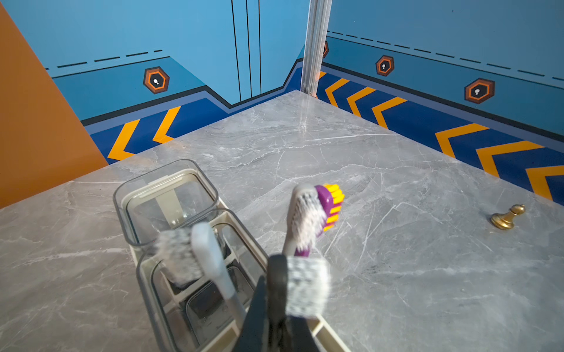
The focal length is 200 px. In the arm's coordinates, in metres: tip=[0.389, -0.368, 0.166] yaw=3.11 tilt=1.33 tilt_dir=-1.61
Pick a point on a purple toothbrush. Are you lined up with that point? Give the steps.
Purple toothbrush: pixel (325, 200)
Going straight down, the gripper lands at: (276, 284)
Gap right in the picture ≈ 0.018 m
Gap up in the picture ≈ 0.017 m
Picture right, in the arm's axes = (cos(yaw), sin(yaw)) = (cos(3.11), sin(3.11)) = (-1.000, 0.032)
Picture up, in the arm's axes = (-sin(yaw), cos(yaw)) = (-0.032, -1.000)
Move = gap right × picture right + gap up × picture up = 0.018 × (-1.000, 0.032) + 0.017 × (-0.032, -1.000) = (-0.019, -0.016) m
Target = tip + move = (0.389, -0.368) + (-0.019, -0.016) = (0.370, -0.384) m
Distance to move = √((-0.019)² + (-0.016)²) = 0.025 m
Lined up (within 0.02 m)? 0.025 ≥ 0.02, so no
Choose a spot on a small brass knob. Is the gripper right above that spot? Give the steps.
Small brass knob: pixel (506, 218)
Going straight down, the gripper lands at: (276, 284)
Gap right in the picture ≈ 0.349 m
Gap up in the picture ≈ 0.142 m
Picture right, in the arm's axes = (cos(yaw), sin(yaw)) = (cos(3.11), sin(3.11)) = (-1.000, 0.032)
Picture up, in the arm's axes = (-sin(yaw), cos(yaw)) = (-0.032, -1.000)
Move = gap right × picture right + gap up × picture up = 0.349 × (-1.000, 0.032) + 0.142 × (-0.032, -1.000) = (-0.354, -0.131) m
Target = tip + move = (0.389, -0.368) + (-0.354, -0.131) = (0.035, -0.499) m
Distance to move = √((-0.354)² + (-0.131)²) = 0.377 m
Lined up (within 0.02 m)? 0.377 ≥ 0.02, so no
